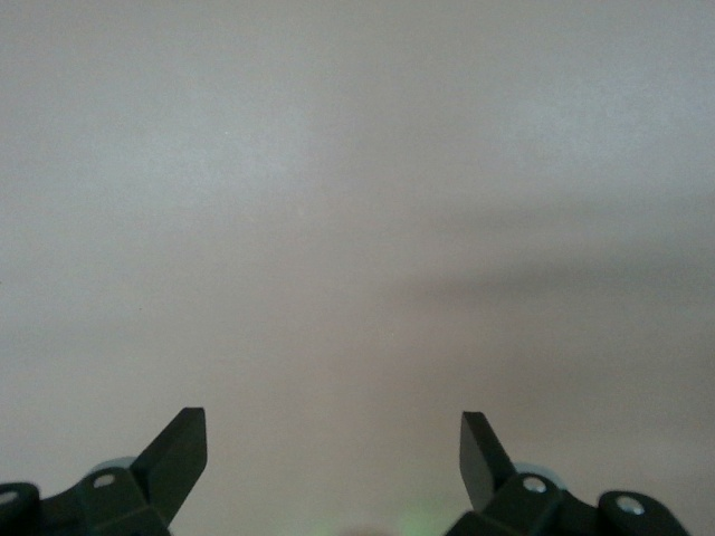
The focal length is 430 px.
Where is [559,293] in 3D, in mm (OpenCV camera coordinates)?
(271, 28, 589)

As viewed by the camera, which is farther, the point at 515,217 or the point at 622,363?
the point at 622,363

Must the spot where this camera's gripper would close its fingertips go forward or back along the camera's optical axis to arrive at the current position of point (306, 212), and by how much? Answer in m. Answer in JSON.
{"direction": "forward", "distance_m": 0.404}

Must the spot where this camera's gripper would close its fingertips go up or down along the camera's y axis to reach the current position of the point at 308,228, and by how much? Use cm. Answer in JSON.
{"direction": "up", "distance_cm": 12.1}

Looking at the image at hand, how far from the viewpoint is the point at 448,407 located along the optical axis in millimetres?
621

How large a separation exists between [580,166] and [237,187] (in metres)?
0.445

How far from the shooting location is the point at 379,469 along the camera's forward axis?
0.640m

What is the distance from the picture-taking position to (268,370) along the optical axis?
0.611 metres

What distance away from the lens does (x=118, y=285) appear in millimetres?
587

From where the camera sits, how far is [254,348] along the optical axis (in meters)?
0.604

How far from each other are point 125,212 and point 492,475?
585 millimetres

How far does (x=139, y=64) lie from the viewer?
532 mm

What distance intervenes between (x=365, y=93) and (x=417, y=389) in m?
0.404

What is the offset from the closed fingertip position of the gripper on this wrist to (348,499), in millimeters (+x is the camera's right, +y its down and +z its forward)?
(-9, 280, 486)

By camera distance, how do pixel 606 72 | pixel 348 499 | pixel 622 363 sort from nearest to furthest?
pixel 606 72
pixel 622 363
pixel 348 499

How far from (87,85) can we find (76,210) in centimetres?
15.9

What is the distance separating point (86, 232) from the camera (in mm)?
572

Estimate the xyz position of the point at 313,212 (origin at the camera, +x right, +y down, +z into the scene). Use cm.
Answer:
(-6.2, -7.9, 56.8)

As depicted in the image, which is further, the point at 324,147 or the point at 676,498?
the point at 676,498

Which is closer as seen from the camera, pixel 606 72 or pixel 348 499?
pixel 606 72

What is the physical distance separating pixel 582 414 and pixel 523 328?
0.531ft

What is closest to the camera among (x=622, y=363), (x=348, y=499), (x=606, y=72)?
(x=606, y=72)

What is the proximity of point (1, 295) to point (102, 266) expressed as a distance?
14.8 cm

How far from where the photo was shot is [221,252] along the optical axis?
57.8 cm

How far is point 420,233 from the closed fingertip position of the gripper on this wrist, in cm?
43.5

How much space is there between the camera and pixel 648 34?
0.527 metres

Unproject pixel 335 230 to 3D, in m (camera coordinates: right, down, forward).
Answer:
(-0.033, -0.056, 0.573)
